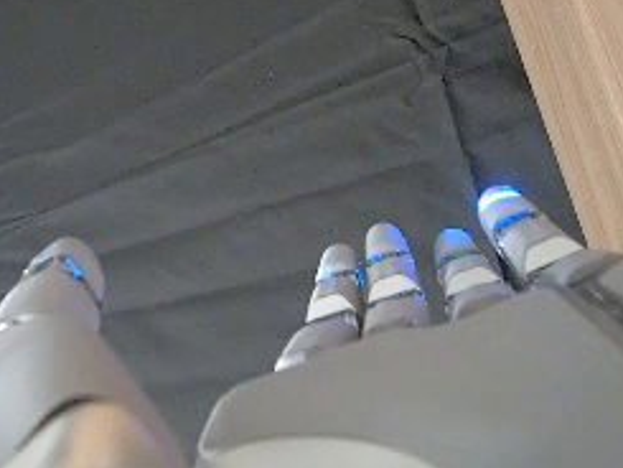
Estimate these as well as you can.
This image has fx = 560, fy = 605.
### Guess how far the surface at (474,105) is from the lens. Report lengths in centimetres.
Estimated at 64.0 centimetres.

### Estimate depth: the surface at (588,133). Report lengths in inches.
17.0 inches from the camera.

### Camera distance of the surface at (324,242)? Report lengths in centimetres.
About 69.8 centimetres.

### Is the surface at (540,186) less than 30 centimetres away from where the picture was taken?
nope

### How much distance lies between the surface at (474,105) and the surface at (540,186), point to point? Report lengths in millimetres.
Estimated: 104 millimetres.

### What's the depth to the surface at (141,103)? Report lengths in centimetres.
It's about 78.0 centimetres away.

